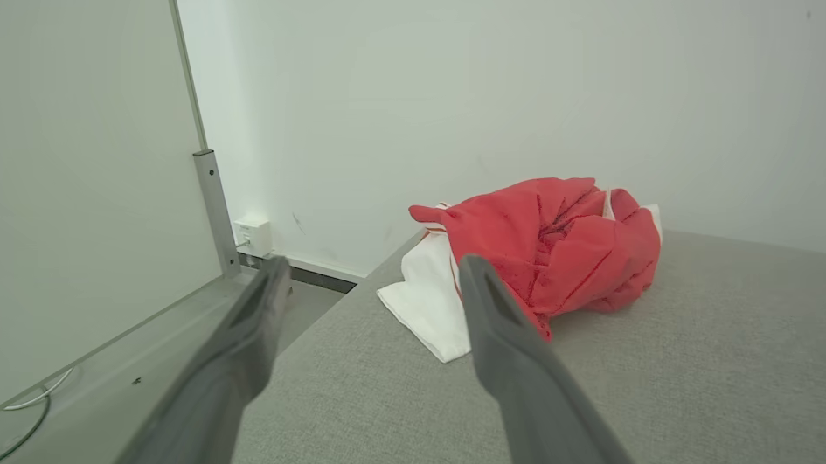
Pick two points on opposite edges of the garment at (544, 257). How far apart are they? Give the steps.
True span ≈ 26.4 cm
Opposite edges: (379, 295), (660, 232)
Span in the image = √((660 − 379)² + (295 − 232)²) = 288 px
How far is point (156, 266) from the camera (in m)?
0.873
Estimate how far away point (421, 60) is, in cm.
75.1
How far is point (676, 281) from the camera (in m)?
0.375
